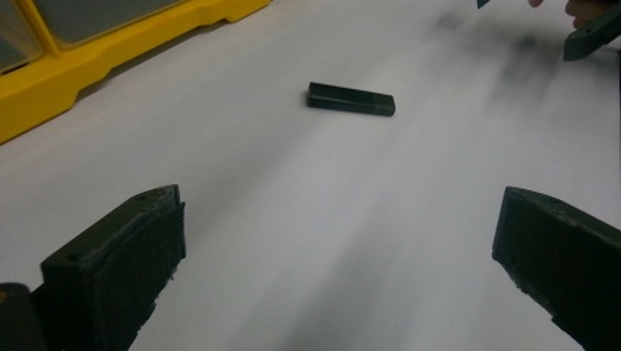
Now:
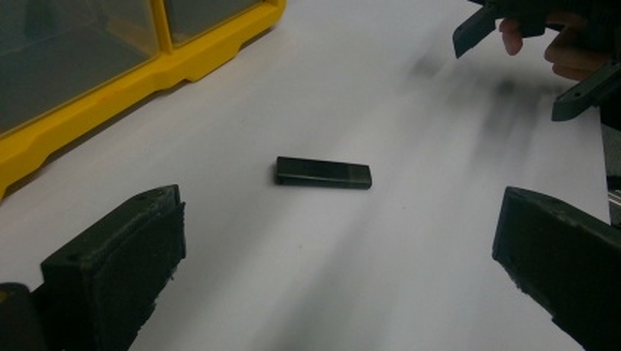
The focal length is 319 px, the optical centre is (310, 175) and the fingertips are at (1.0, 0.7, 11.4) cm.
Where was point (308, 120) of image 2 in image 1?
[336, 58]
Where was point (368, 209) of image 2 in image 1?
[390, 136]
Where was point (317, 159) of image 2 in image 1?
[346, 87]
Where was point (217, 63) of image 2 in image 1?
[253, 8]
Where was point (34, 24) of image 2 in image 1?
out of view
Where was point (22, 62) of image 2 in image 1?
out of view
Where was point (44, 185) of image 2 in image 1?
[108, 93]
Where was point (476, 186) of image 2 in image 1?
[493, 125]
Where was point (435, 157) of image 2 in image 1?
[455, 96]
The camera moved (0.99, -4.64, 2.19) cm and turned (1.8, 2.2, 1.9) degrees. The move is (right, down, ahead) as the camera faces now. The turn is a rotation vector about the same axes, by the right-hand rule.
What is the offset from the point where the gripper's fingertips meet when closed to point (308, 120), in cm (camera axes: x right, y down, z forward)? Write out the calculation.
Same point in image 1: (336, 58)
Lens distortion: small
Without the rotation = (336, 58) rotated by (-1.8, -2.2, -1.9) degrees = (320, 69)
Shift in y = 69 - 120 = -51 px
Pixels from centre = 69 - 175 = -106 px
Depth = (focal length * move down - pixels from centre * move ahead) / shift = (319 * (-4.64) - (-106) * 2.19) / (-51) = (-1480.16 - (-232.14)) / (-51) = -1248.02 / (-51) = 24.5 cm
Right of the camera = (x - centre x) * depth / focal length = (308 - 310) * 24.5 / 319 = -0.2 cm
Down from the camera = (y - centre y) * depth / focal length = (120 - 175) * 24.5 / 319 = -4.2 cm
Offset = (right, down, depth) - fingertips = (-0.2, -4.2, 24.5) - (1.0, 0.7, 11.4) = (-1.2, -4.9, 13.1) cm
Between the fingers? no
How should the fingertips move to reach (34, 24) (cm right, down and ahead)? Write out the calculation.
Same point in image 1: out of view, so can't triangulate
Depth by eye ~ 14.8 cm
Right of the camera = (x - centre x) * depth / focal length = (34 - 310) * 14.8 / 319 = -12.8 cm
Down from the camera = (y - centre y) * depth / focal length = (24 - 175) * 14.8 / 319 = -7.0 cm
Offset = (right, down, depth) - fingertips = (-12.8, -7.0, 14.8) - (1.0, 0.7, 11.4) = (-13.8, -7.7, 3.4) cm
Between the fingers? no
